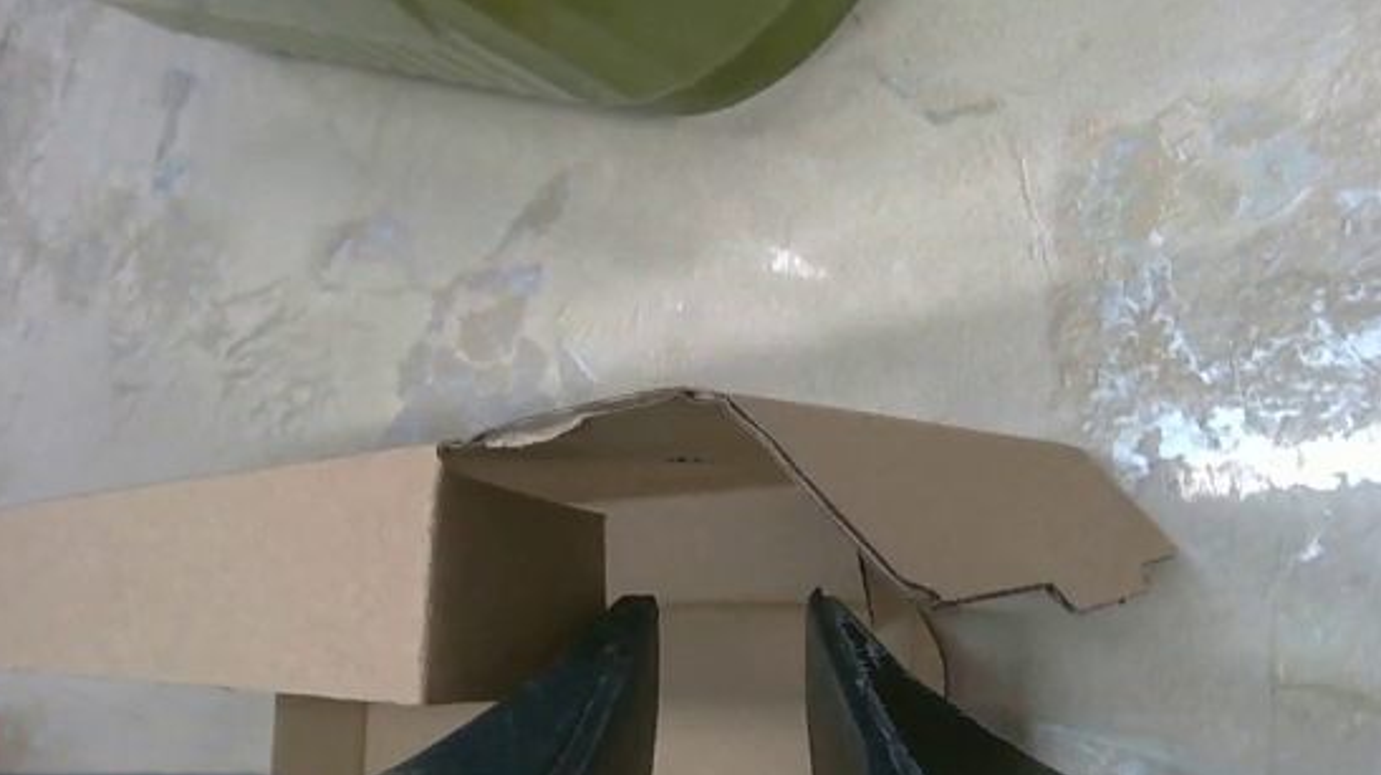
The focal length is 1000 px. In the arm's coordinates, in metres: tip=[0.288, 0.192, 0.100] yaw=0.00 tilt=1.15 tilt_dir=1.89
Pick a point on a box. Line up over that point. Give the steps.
Box: at (387, 589)
Spot straight below the gripper: (949, 634)
Error right in the picture: about -0.013 m
Error up in the picture: about 0.001 m
Picture right, in the arm's axes = (cos(yaw), sin(yaw)) = (cos(0.00), sin(0.00)) = (1.000, 0.000)
Picture up, in the arm's axes = (-sin(yaw), cos(yaw)) = (0.000, 1.000)
Move = error right * picture right + error up * picture up = -0.013 * (1.000, 0.000) + 0.001 * (0.000, 1.000) = (-0.013, 0.001) m
New position = tip + move = (0.288, 0.192) + (-0.013, 0.001) = (0.275, 0.193) m
Distance to move = sqrt((-0.013)^2 + 0.001^2) = 0.013 m
Lined up before the move (within 0.02 m)? 0.013 < 0.02, so yes
